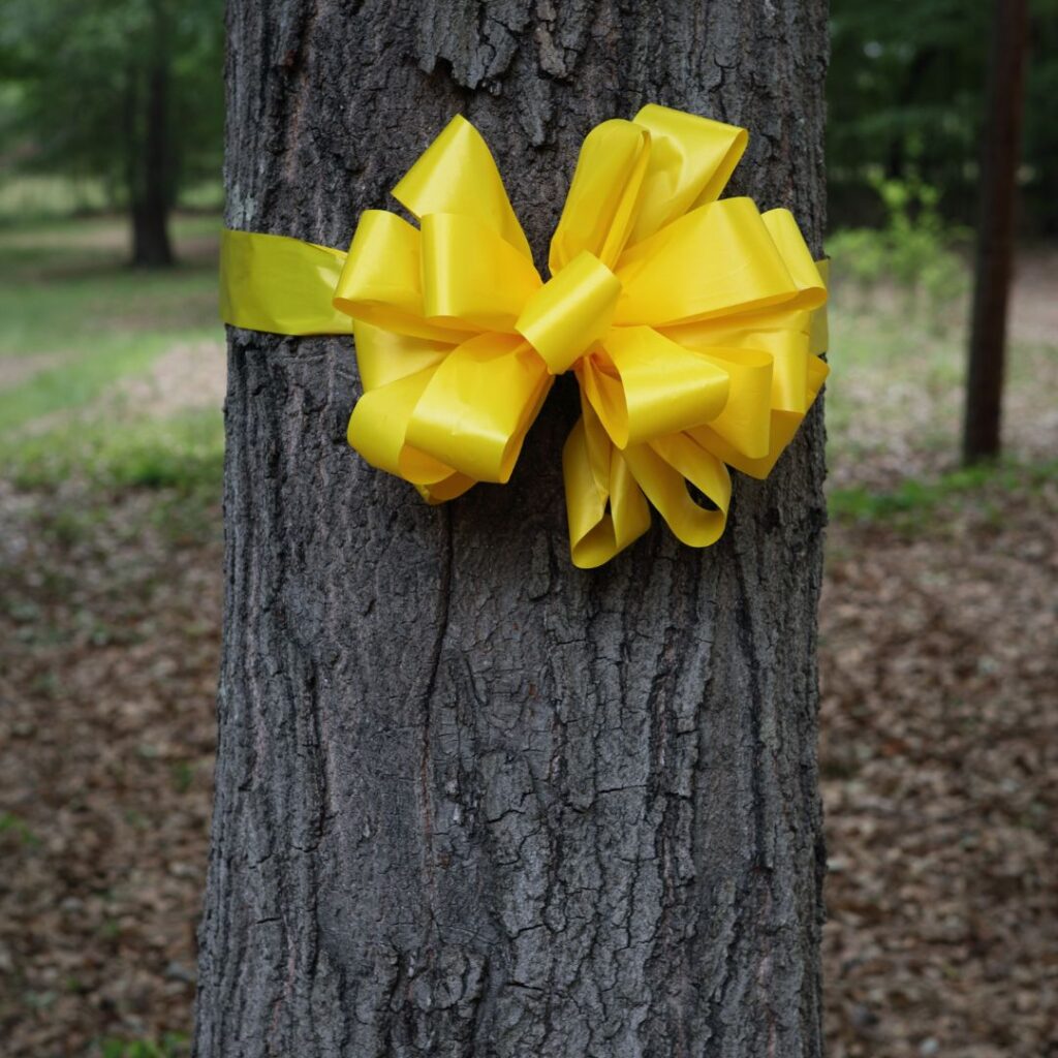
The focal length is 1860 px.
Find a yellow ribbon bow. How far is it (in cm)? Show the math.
Location: (602, 312)
Edge pixels: (221, 291), (822, 350)
Span in the image = √((822 - 221)² + (350 - 291)²) = 604 px
Actual span ≈ 35.0 cm
Distance from the camera = focal length · actual span / span in the image = 1860 · 35.0 / 604 = 107.8 cm
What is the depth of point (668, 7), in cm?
111.9
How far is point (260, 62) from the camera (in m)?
1.169
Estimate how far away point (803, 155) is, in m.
1.188
